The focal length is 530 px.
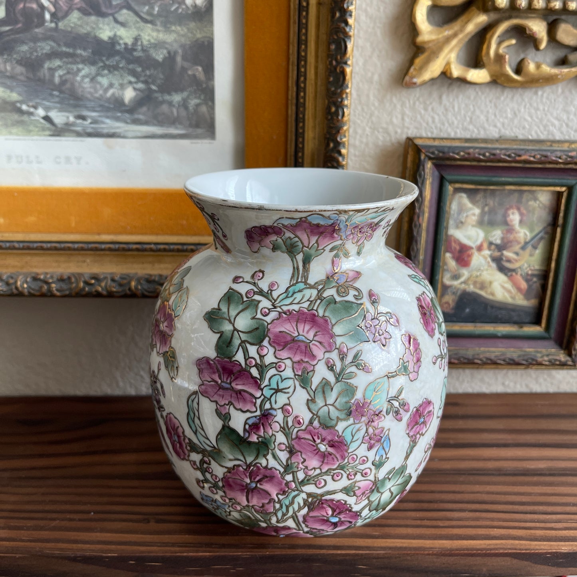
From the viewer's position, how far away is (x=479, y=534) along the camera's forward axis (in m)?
0.45

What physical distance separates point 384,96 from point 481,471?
0.40 metres

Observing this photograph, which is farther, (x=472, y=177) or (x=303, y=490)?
(x=472, y=177)

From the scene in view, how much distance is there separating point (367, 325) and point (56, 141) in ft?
1.29

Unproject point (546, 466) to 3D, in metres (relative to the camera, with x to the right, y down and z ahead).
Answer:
(0.26, 0.18, 0.54)

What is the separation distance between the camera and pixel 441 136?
0.58 m

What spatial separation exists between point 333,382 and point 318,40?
0.35m

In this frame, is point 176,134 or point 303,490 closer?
point 303,490

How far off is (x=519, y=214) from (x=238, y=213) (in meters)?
0.37

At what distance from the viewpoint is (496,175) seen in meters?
0.57

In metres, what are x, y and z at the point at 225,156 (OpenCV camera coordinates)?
(-0.07, -0.14, 0.56)

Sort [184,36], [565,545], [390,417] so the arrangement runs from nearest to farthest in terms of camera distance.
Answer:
[390,417], [565,545], [184,36]

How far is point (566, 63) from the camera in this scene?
0.55 meters

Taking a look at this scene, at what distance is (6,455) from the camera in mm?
551

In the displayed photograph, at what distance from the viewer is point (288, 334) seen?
35cm

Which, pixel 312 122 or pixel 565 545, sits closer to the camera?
pixel 565 545

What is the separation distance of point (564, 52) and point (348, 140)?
0.24 m

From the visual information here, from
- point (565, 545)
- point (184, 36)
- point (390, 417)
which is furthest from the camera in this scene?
point (184, 36)

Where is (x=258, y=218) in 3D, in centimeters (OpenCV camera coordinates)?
(-2, -5, 36)

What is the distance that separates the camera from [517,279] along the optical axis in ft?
2.02

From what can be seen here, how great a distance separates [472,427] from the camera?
0.61 meters

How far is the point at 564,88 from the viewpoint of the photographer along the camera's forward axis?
1.86ft

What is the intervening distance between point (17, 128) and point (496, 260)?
54cm
